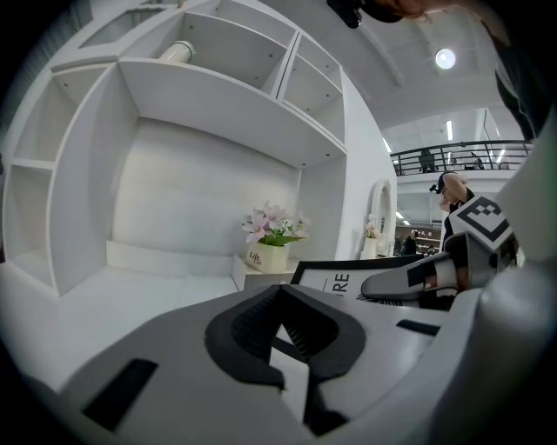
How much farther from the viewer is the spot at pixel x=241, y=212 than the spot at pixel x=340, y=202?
approximately 3.5in
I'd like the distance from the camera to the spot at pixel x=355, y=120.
approximately 34.2in
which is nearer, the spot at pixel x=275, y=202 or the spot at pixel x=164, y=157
the spot at pixel x=164, y=157
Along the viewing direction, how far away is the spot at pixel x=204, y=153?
approximately 15.5in
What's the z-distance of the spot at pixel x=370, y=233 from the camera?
approximately 29.6in
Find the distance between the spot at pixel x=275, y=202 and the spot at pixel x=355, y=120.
approximately 42.9in
